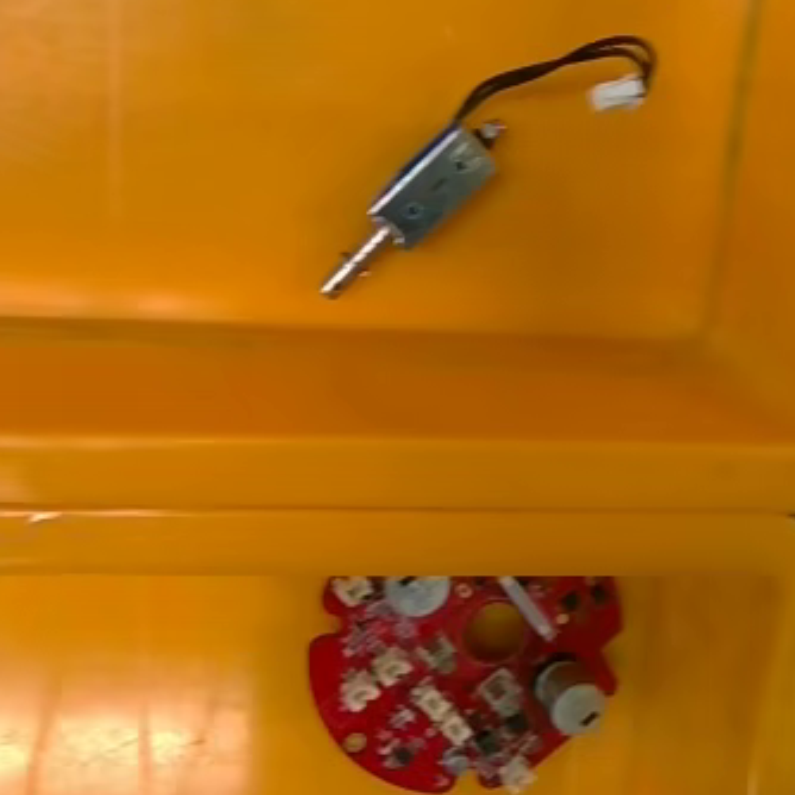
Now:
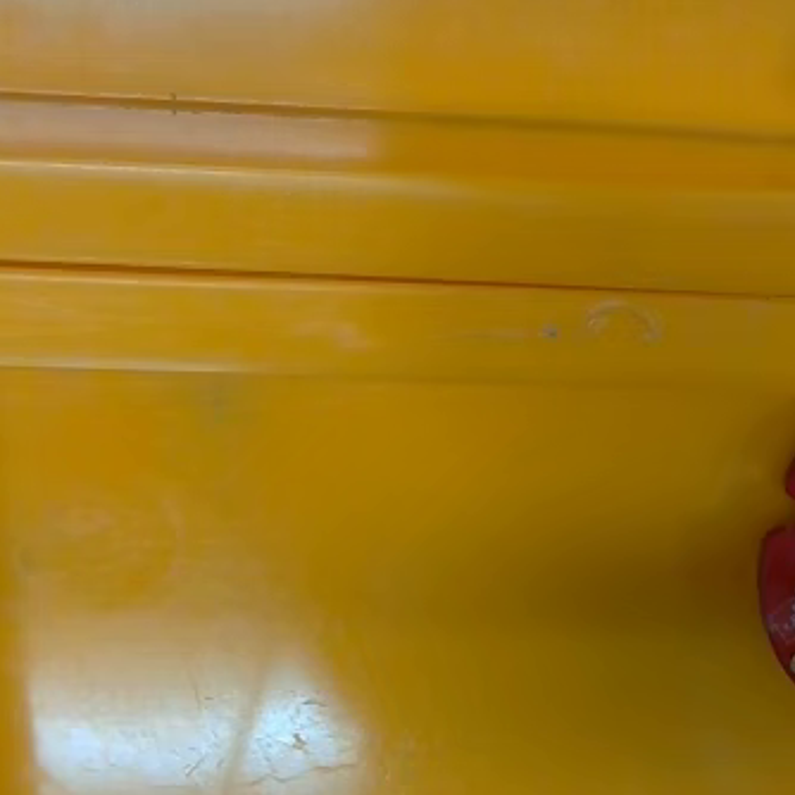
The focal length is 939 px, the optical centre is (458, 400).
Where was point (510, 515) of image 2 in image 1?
[110, 628]
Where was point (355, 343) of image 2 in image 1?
out of view
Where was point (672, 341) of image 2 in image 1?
[100, 538]
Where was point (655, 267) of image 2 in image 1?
[79, 486]
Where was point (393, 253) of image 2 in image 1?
out of view
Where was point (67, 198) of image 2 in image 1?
out of view
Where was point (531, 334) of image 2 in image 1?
out of view
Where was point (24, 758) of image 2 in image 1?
out of view
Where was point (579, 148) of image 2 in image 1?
[110, 351]
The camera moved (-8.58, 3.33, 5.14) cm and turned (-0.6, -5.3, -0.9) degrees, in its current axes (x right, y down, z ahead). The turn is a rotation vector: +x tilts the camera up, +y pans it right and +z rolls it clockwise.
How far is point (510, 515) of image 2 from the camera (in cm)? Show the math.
Same point in image 1: (110, 628)
Lens distortion: small
With the camera's turn undone = (110, 628) rotated by (0.6, 5.3, 0.9) degrees = (203, 606)
Shift in x = 203 − 510 = -307 px
Pixels from centre = 203 − 458 = -255 px
Depth = (focal length × move right − pixels from centre × move ahead) ÷ shift = (939 × (-8.58) − (-255) × 5.14) ÷ (-307) = (-8056.62 − (-1310.7)) ÷ (-307) = -6745.92 ÷ (-307) = 22.0 cm
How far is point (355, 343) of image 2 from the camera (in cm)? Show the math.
Same point in image 1: out of view, so can't triangulate
Depth by eye ≈ 13.9 cm
